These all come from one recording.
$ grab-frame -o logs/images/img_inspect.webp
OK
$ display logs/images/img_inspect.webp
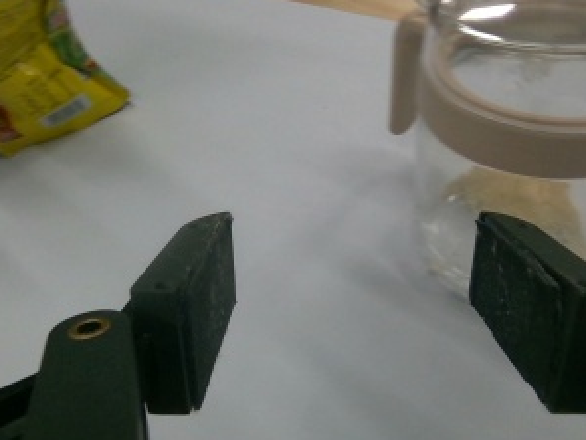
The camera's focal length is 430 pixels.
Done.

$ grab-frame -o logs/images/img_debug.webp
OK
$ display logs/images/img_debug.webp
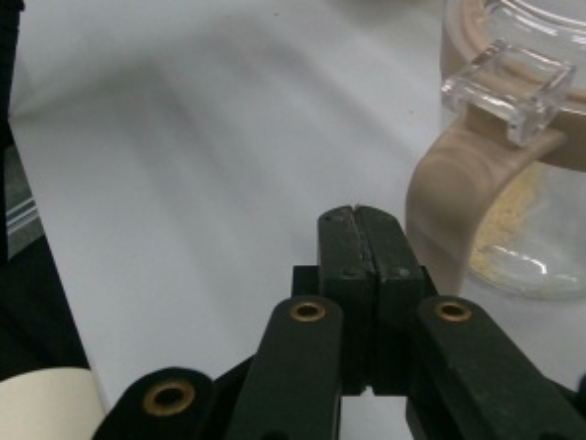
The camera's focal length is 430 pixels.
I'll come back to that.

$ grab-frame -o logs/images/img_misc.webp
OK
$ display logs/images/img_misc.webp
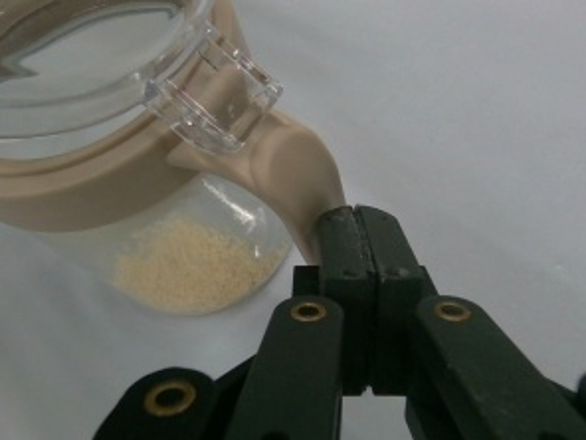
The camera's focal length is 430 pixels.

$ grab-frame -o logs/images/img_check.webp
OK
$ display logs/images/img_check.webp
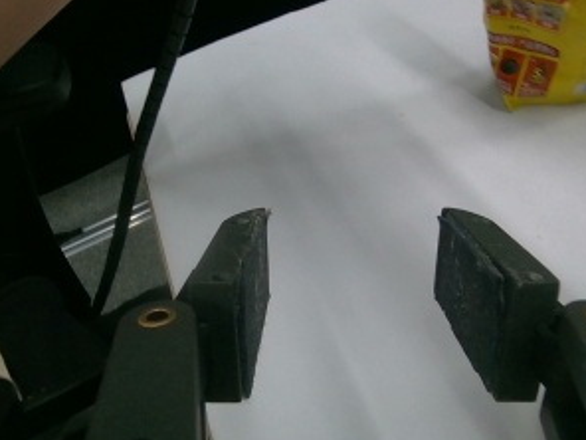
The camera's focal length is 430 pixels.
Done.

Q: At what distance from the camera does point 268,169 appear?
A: It's about 29.9 centimetres away.
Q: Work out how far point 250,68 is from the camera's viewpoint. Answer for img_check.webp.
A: About 38.5 centimetres.
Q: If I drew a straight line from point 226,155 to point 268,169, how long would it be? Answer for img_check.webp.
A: Close to 3.9 centimetres.
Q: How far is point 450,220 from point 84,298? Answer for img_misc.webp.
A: That's roughly 15.2 centimetres.
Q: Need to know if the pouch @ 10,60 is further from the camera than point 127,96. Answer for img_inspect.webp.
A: No
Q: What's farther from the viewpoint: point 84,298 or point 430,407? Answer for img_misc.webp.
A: Probably point 84,298.
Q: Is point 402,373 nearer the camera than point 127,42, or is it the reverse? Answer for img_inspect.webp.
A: The closer one is point 402,373.
